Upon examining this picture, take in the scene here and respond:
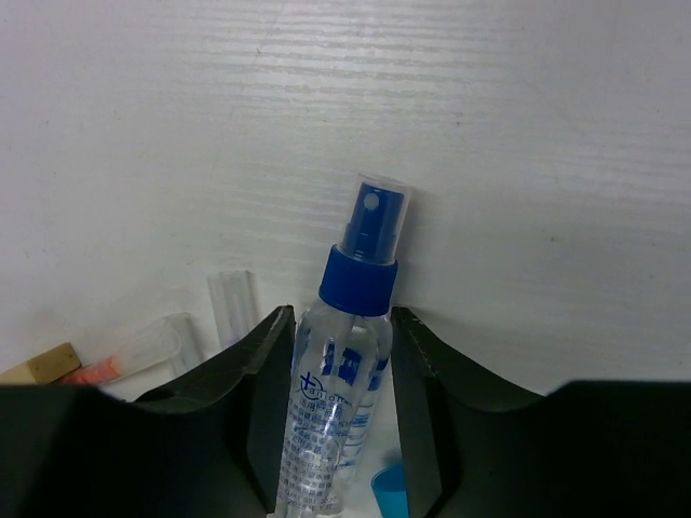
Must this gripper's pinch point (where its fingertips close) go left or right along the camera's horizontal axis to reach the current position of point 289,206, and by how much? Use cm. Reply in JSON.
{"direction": "left", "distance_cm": 1.9}

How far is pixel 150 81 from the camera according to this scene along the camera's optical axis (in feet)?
0.508

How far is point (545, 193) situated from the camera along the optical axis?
13.1 cm

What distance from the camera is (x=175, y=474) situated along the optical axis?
2.13 inches

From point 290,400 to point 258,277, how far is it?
0.047 m

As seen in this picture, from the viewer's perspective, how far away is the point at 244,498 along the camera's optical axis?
77 millimetres

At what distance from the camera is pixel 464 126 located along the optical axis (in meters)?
0.132

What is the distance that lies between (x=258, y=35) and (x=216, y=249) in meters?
0.078

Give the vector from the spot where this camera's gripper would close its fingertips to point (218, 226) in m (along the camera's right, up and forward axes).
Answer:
(-0.047, 0.033, 0.012)

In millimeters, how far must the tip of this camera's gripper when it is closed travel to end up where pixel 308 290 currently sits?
17

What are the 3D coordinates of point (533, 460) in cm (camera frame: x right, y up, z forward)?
(1.9, -2.0, 4.1)

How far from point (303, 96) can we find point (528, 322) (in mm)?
106

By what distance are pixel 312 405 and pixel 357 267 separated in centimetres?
4.9

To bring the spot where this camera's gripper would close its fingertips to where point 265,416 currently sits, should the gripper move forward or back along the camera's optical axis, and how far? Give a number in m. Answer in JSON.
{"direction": "back", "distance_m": 0.055}

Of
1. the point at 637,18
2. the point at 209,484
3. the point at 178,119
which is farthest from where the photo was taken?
the point at 178,119

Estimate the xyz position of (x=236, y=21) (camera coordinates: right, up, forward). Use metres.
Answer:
(-0.035, 0.080, 0.142)

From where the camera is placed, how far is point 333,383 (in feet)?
0.448

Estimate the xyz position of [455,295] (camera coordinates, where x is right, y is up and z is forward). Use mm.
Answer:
(38, -13, 144)

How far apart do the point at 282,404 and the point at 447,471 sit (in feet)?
0.206

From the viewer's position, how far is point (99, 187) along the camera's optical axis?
6.70 inches

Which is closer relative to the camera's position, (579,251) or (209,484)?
(209,484)

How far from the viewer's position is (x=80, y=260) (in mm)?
181

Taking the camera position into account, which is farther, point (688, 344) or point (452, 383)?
point (688, 344)

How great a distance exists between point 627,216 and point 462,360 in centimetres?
7.6

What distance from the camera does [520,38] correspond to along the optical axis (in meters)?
0.123

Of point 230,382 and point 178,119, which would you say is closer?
point 230,382

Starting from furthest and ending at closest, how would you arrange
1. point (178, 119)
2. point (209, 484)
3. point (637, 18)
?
1. point (178, 119)
2. point (637, 18)
3. point (209, 484)
